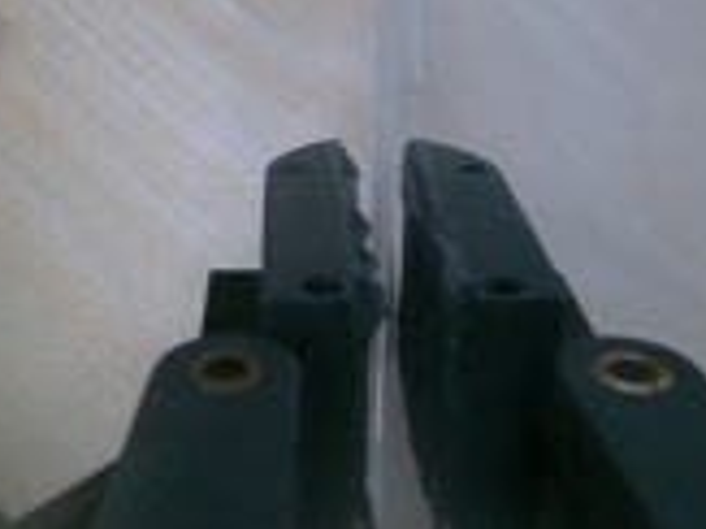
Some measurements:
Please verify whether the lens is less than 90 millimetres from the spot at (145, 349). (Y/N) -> N
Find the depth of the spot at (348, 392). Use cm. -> Looks like 7.9 centimetres.
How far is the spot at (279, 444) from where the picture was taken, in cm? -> About 6.3 centimetres.
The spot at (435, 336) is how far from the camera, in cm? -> I'd estimate 8.2 centimetres.
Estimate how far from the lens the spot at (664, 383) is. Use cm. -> Close to 7.1 centimetres.
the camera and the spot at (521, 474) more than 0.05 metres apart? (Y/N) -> Y
